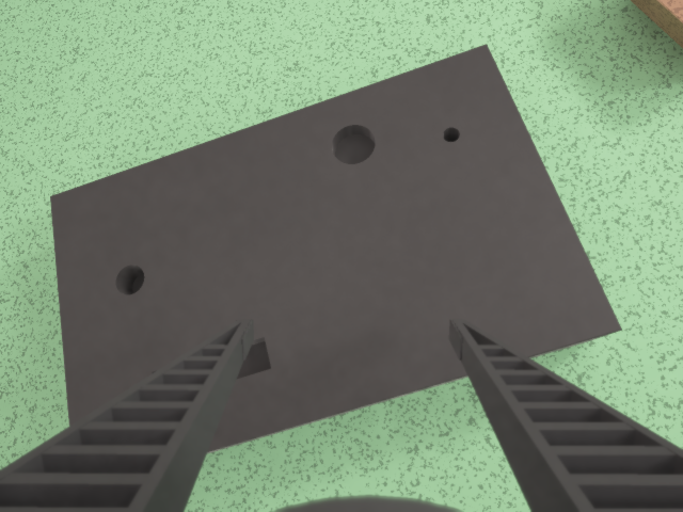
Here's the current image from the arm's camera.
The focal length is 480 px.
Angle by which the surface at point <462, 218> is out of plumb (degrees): 90 deg
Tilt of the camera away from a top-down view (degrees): 19 deg
